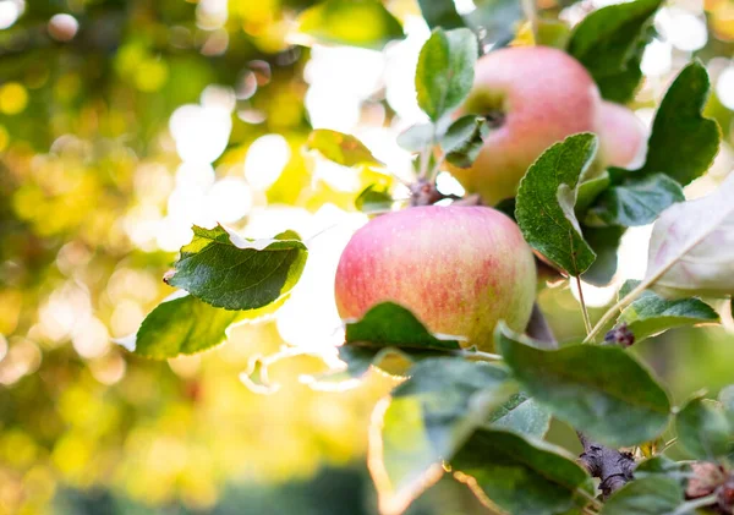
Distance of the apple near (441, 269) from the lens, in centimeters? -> The depth of the apple near (441, 269) is 45.2 cm.
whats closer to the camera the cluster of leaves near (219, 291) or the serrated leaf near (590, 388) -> Comparing the cluster of leaves near (219, 291) and the serrated leaf near (590, 388), the smaller distance from the camera belongs to the serrated leaf.
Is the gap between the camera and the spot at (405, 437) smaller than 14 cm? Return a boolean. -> False
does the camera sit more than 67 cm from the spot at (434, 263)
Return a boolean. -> False
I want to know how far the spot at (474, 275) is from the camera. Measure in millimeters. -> The camera sees the spot at (474, 275) at a depth of 454 mm.
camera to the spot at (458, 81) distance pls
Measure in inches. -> The distance from the camera to the spot at (458, 81) is 19.6 in.
